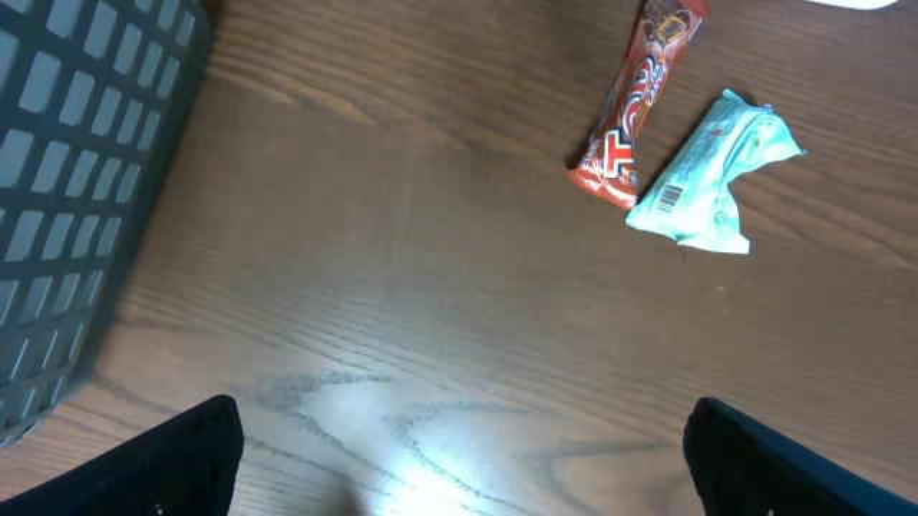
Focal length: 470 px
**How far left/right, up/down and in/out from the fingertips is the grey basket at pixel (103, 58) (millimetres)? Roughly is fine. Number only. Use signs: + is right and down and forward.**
(-185, -61, +188)

